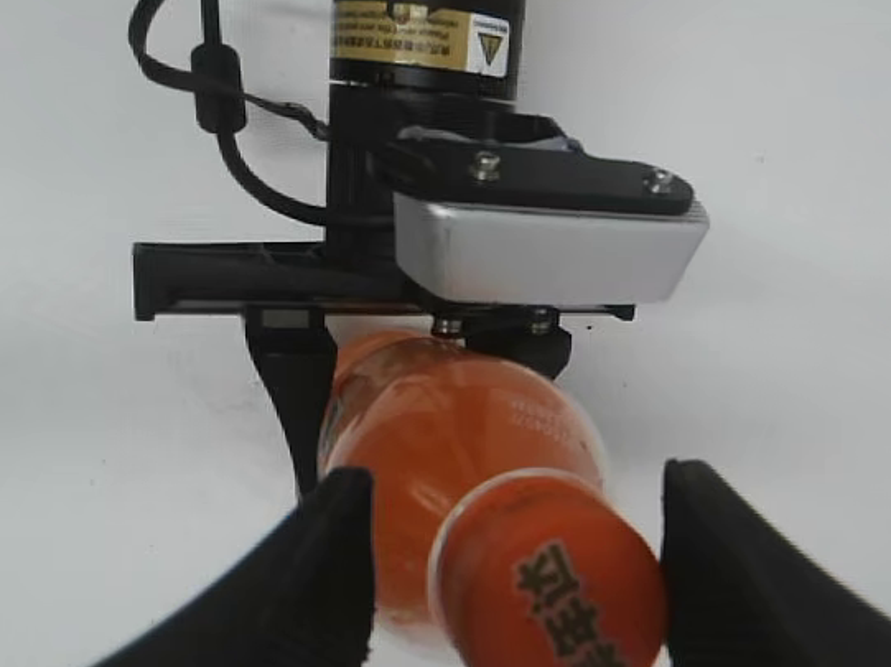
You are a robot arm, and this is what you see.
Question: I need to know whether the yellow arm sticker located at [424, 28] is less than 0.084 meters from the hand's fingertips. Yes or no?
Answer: no

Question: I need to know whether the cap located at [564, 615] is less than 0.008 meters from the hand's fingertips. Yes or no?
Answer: no

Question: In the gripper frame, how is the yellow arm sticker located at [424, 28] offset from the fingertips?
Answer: left: 0.023 meters, up: 0.065 meters, forward: 0.129 meters

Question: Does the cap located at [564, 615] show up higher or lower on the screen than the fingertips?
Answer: lower

